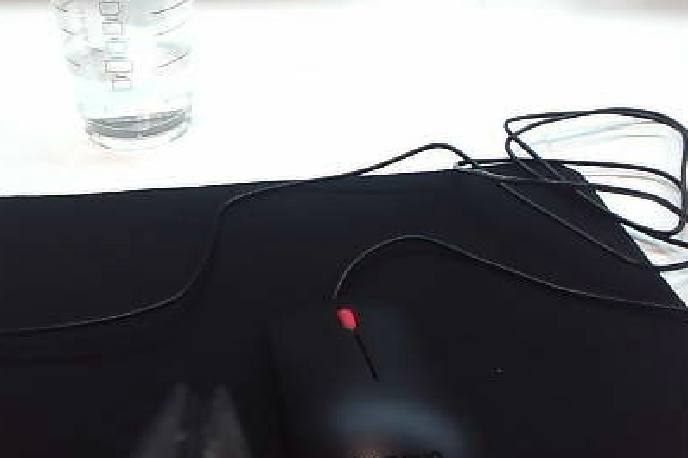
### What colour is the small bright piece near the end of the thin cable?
The small bright piece is red.

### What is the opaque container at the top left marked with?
It's transparent, not opaque; it has printed markings.

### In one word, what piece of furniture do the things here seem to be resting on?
Table

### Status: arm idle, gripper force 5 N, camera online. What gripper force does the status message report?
5 N

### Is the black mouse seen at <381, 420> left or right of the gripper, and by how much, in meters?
My estimate is 0.039 metres to the right.

